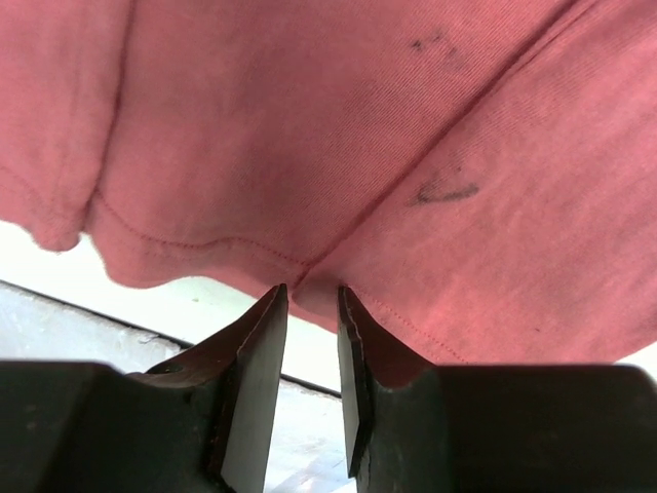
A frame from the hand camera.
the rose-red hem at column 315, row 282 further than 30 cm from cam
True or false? false
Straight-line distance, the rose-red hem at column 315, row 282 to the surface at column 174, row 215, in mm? It comes to 55 mm.
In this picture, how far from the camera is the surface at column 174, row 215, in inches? 5.1 in from the camera.
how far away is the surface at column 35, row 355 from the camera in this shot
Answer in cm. I'd estimate 22.2 cm.
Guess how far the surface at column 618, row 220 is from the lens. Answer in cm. Its depth is about 11.9 cm.
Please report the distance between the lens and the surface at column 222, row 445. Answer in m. Somewhere near 0.062 m.
